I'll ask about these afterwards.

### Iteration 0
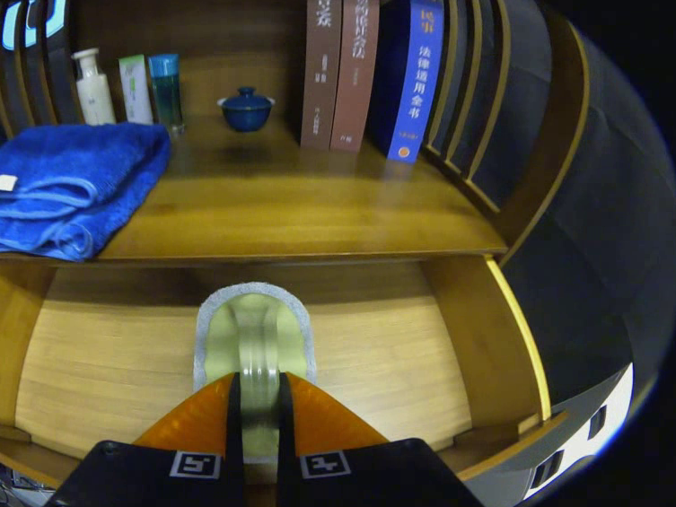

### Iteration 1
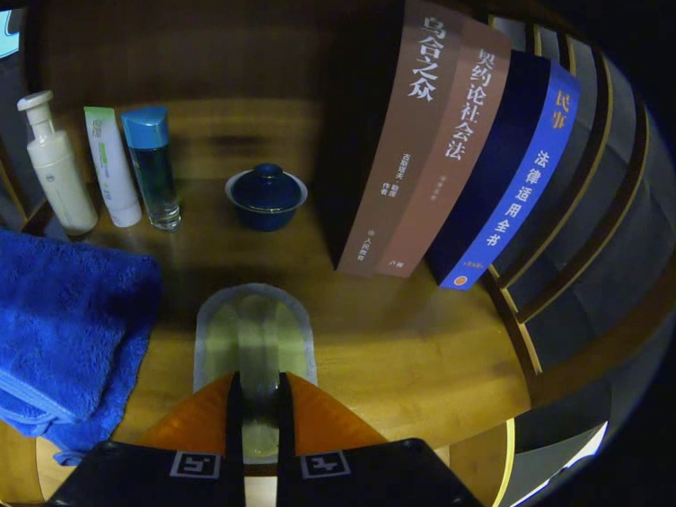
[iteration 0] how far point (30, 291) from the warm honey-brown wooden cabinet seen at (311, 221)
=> Approx. 33.1 cm.
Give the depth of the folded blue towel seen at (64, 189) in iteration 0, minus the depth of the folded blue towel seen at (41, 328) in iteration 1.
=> 4.2 cm.
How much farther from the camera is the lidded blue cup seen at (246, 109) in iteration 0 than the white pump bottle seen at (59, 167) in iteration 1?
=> 14.9 cm.
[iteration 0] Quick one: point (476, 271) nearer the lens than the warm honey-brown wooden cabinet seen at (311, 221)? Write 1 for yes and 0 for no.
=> 0
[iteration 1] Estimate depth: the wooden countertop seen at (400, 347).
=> Approx. 22.5 cm.
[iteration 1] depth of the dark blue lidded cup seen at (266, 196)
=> Approx. 24.9 cm.
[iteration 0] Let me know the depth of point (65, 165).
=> Approx. 14.9 cm.
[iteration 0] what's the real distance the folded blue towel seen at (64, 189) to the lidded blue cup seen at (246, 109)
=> Approx. 24.6 cm.
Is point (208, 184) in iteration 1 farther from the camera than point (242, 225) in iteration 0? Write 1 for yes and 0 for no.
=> 1
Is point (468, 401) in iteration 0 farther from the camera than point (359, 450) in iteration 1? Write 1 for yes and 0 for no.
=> 1
